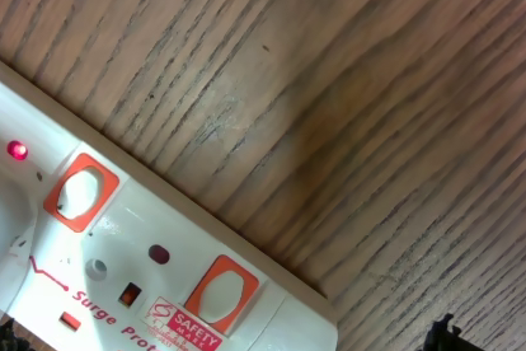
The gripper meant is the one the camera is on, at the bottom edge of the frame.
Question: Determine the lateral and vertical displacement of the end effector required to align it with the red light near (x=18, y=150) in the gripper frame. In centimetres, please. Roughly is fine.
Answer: Left 6 cm, up 3 cm.

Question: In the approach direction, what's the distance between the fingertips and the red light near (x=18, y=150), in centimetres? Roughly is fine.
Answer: 5 cm.

